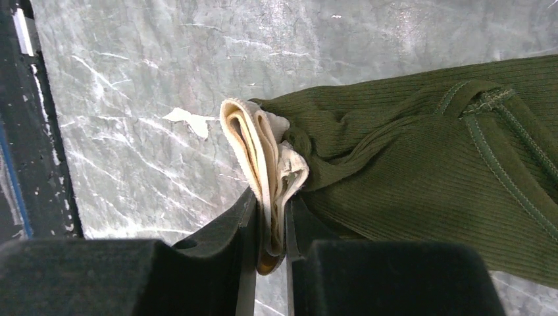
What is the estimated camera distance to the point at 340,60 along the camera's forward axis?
0.441 ft

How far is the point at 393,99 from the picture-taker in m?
0.124

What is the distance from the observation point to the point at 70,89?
0.661 feet

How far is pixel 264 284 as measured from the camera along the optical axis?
7.32 inches

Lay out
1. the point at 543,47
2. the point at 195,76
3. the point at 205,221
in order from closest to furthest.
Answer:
the point at 543,47 < the point at 195,76 < the point at 205,221

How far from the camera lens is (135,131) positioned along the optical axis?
0.190 m

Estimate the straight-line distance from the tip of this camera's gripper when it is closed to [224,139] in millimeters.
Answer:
45

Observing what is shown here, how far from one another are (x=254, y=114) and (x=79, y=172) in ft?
0.595

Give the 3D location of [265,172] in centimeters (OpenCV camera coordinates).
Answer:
(-0.8, 0.7, 11.6)

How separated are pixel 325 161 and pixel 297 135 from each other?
1.8cm

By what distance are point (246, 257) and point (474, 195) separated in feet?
0.302

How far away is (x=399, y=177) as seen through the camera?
0.122 metres

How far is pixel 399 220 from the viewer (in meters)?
0.125

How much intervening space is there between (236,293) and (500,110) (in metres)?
0.112

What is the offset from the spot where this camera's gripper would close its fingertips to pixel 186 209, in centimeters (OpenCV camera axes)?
(-6.0, 1.7, 4.3)

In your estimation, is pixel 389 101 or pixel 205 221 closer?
pixel 389 101

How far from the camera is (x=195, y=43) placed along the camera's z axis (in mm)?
158

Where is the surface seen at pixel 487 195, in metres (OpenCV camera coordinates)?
(0.080, 0.015, 0.111)

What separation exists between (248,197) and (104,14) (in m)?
0.151

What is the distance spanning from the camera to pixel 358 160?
0.123m

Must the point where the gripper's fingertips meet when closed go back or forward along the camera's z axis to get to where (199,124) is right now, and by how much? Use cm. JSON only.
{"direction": "forward", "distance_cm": 2.2}

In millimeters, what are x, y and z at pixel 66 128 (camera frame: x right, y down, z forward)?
(-165, -22, 213)

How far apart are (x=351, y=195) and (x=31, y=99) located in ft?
0.814

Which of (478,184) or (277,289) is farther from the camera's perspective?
(277,289)

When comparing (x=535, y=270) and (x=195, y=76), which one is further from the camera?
(x=195, y=76)

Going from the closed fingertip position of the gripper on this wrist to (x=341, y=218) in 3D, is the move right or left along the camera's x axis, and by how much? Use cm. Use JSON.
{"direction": "right", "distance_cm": 3.3}

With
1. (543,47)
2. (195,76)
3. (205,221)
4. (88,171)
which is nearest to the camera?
(543,47)
